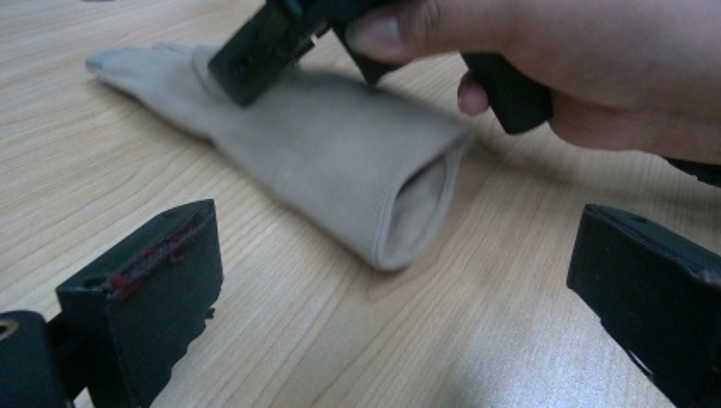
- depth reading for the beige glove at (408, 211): 164 mm
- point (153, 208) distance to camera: 164 mm
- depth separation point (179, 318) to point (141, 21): 240 mm
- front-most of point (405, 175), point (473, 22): point (473, 22)
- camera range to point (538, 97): 156 mm
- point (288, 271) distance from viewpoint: 145 mm
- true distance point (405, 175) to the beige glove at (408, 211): 20 mm
